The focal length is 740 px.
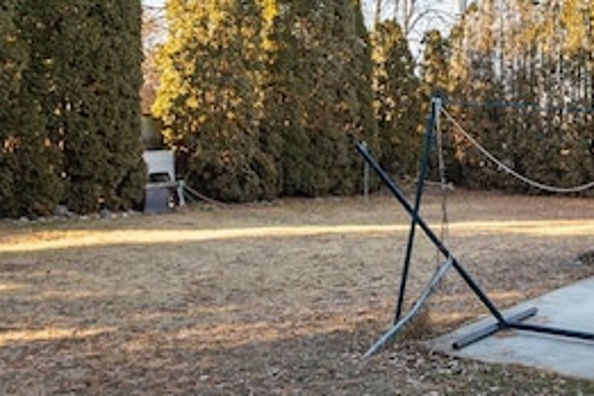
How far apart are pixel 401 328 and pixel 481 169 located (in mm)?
14290

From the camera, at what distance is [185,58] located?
541 inches

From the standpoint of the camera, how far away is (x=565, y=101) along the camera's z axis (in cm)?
1596

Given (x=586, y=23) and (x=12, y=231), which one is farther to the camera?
(x=586, y=23)

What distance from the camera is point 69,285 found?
255 inches

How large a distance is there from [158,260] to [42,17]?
18.8ft

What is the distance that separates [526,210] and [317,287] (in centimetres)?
825

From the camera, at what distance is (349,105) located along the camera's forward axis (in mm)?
16102

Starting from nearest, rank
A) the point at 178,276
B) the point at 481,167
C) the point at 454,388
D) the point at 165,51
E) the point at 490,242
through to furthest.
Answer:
the point at 454,388 < the point at 178,276 < the point at 490,242 < the point at 165,51 < the point at 481,167

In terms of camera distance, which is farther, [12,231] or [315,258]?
[12,231]

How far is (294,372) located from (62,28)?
933 centimetres

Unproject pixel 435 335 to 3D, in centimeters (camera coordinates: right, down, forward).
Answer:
(85, 83, 447)

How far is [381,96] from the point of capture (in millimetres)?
18066

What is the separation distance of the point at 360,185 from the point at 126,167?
597 cm

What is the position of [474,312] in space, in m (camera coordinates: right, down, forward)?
(1.23, 0.80, 5.04)

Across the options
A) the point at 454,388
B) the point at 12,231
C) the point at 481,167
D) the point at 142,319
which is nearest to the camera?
the point at 454,388

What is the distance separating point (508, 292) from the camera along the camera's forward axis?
5.64 meters

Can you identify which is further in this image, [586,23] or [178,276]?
[586,23]

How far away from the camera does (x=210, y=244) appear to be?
8.88m

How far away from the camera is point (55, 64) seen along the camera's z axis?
11857 mm

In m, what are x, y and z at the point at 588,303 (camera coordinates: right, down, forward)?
(2.05, 0.76, 5.01)

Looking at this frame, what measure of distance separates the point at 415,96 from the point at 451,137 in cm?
137

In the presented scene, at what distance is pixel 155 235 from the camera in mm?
9874
